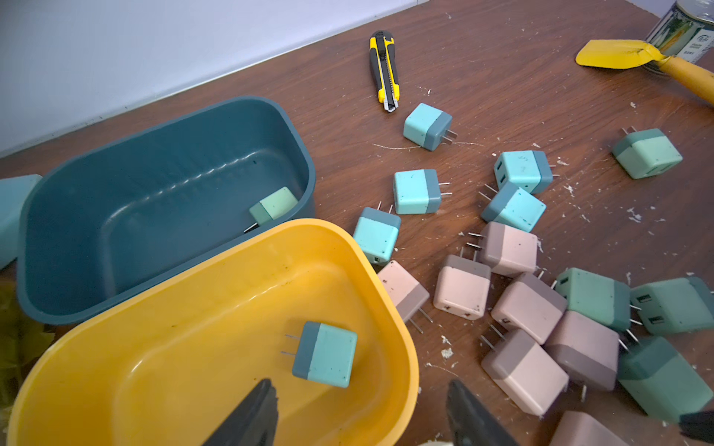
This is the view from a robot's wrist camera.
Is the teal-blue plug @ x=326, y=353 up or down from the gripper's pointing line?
down
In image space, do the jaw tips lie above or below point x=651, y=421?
above
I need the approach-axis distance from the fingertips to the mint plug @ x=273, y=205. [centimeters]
around 18.3 cm
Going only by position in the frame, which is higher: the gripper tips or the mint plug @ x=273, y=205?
the mint plug @ x=273, y=205
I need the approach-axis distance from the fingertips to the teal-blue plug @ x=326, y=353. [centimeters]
around 7.5 cm
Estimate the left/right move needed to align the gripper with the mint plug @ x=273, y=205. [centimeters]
left: 8.6 cm
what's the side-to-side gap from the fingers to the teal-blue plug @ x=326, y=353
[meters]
left: 0.024 m
